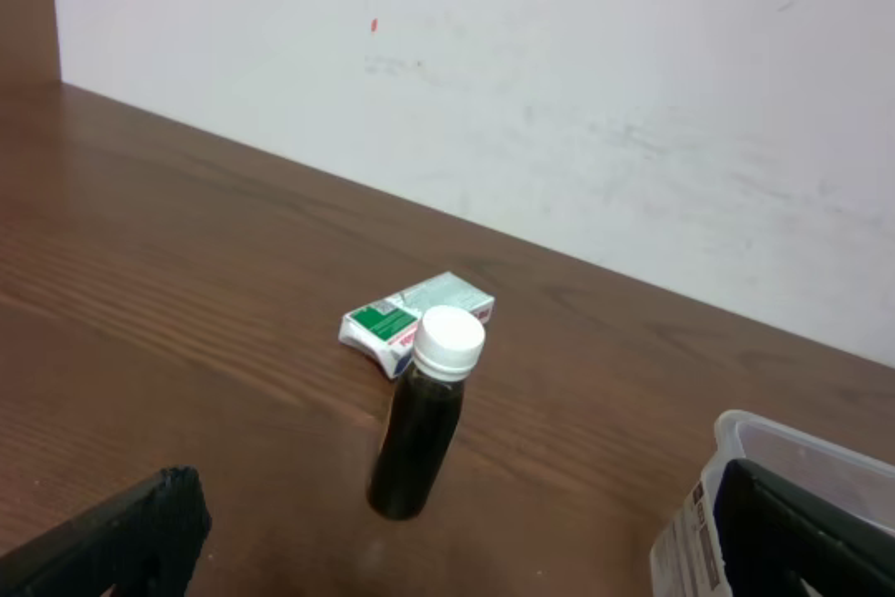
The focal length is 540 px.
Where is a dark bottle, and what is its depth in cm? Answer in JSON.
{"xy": [449, 337], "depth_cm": 23.0}
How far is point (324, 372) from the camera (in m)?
0.35
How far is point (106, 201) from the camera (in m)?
0.45
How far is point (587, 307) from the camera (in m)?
0.53
